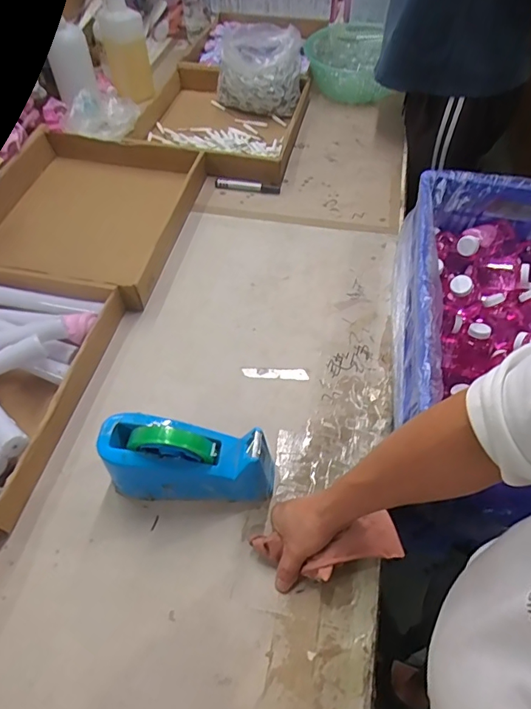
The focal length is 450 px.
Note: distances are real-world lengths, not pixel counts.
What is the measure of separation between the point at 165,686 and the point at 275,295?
56.8 cm

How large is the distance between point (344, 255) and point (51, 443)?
57.8 centimetres

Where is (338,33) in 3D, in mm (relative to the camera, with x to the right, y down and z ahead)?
(205, -903, 1279)

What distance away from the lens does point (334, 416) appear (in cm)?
64.7

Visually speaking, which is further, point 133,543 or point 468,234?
point 468,234

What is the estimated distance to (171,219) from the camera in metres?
0.830

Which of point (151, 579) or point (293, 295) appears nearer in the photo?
point (151, 579)

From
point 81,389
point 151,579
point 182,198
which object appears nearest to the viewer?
point 151,579

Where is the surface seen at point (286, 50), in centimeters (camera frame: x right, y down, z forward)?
(4.9, -70.7, 105.5)

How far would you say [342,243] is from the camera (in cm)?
87.2

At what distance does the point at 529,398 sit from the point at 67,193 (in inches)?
39.49

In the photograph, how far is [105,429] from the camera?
53.1cm

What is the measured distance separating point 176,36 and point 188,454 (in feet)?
5.087

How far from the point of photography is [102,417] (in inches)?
25.97

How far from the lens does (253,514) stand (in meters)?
0.568

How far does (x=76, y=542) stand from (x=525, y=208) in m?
0.903

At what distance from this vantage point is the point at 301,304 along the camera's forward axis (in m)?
0.787

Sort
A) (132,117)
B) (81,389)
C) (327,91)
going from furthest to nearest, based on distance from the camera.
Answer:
(327,91)
(132,117)
(81,389)

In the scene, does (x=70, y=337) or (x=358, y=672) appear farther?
(x=70, y=337)

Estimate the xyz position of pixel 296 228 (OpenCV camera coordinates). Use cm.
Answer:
(6.2, -25.5, 91.8)

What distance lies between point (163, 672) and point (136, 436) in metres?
0.245

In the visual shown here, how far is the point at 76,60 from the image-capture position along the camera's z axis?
1.128 metres

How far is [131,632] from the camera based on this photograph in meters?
0.494
